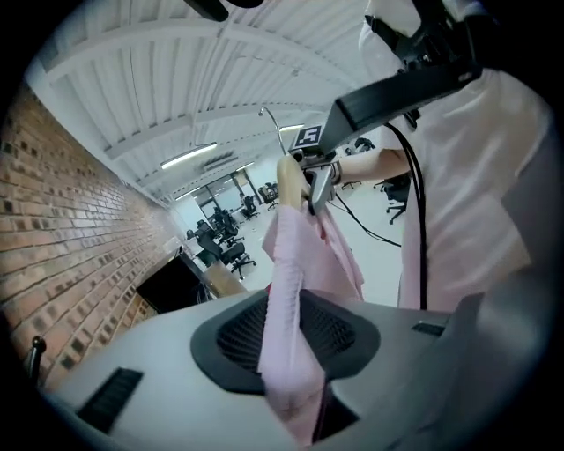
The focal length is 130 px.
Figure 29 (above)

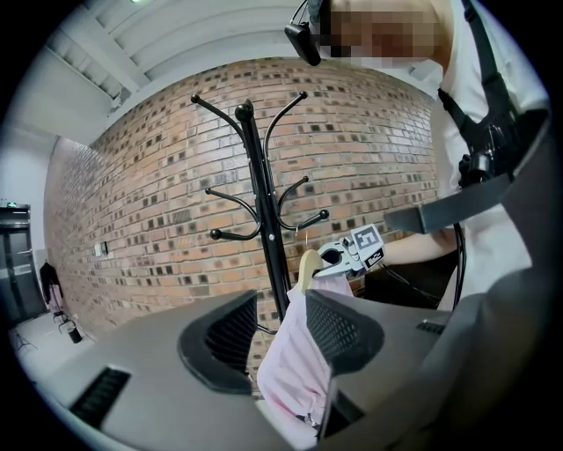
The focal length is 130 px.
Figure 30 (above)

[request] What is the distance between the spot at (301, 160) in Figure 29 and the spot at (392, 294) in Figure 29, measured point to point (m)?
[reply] Straight line: 1.98 m.
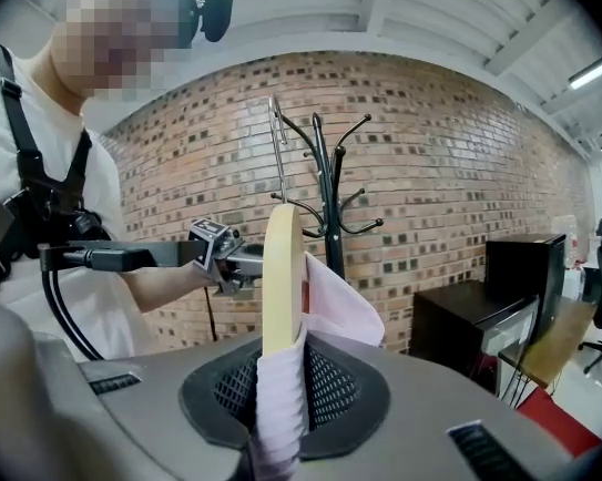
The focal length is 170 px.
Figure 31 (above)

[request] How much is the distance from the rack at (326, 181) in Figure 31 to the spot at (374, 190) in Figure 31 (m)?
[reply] Best guess: 0.38 m.
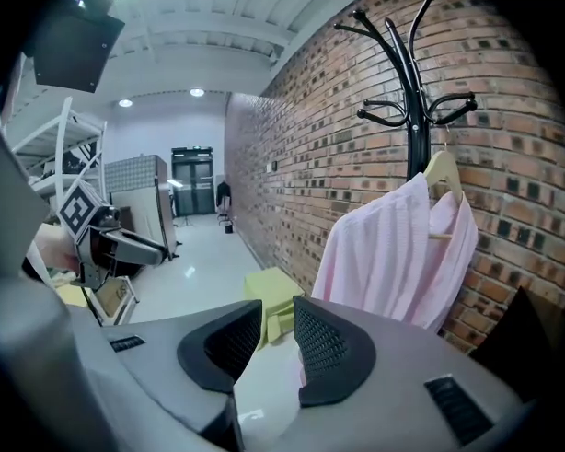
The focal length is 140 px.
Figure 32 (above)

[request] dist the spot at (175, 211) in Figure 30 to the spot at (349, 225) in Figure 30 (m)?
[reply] About 0.85 m, straight-line.
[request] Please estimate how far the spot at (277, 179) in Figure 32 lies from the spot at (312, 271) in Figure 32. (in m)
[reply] 1.03 m or so.
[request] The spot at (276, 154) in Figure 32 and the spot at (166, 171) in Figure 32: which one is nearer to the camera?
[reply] The spot at (276, 154) in Figure 32, it seems.
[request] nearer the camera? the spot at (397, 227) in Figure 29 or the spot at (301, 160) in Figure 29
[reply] Going with the spot at (301, 160) in Figure 29.
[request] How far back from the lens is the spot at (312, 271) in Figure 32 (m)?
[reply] Close to 1.15 m.
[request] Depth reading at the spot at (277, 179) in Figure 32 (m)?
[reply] I'd say 1.52 m.
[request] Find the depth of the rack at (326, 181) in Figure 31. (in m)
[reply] 0.55 m, roughly.
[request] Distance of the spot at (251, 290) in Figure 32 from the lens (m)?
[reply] About 1.25 m from the camera.
